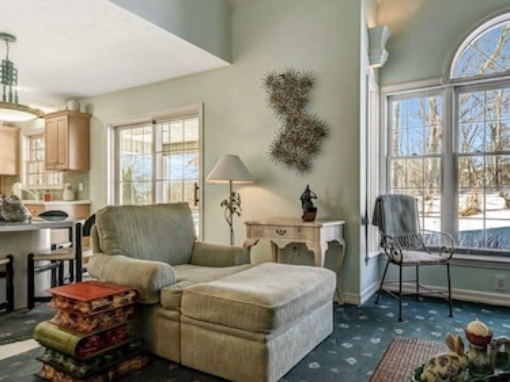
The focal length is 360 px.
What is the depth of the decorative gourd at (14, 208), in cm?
310.9
